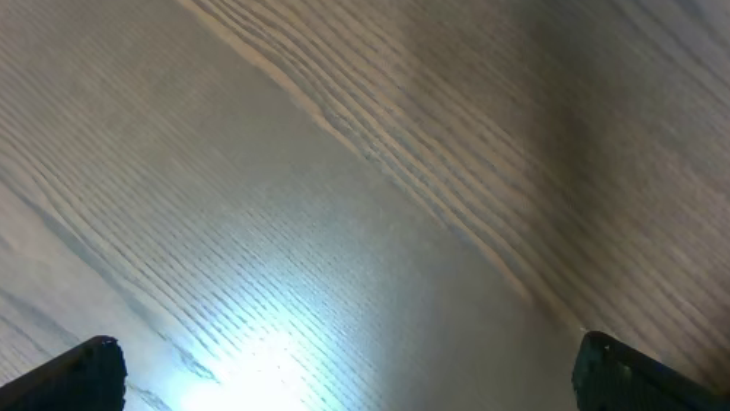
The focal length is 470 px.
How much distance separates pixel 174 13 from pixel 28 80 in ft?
0.409

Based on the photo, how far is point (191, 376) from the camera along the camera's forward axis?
1.138ft

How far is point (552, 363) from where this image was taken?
0.344m

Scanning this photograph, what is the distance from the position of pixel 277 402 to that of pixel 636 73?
34.9 cm

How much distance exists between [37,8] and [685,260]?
0.512m

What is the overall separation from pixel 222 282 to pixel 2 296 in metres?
0.174

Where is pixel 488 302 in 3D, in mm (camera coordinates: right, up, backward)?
(87, -69, -343)

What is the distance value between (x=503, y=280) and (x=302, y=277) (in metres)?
0.144

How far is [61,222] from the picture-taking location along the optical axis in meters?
0.345

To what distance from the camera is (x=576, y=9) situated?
33.9 centimetres

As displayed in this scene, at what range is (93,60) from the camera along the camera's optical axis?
0.342 metres

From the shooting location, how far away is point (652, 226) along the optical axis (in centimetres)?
34.2

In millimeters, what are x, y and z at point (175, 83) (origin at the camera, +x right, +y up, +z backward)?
(-141, 91, -342)

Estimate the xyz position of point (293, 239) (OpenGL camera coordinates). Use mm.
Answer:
(-53, -25, -344)

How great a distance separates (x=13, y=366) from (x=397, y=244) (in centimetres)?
30.7

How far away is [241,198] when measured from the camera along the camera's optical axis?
1.127ft

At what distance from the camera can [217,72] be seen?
34.2cm

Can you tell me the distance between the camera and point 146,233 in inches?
13.57
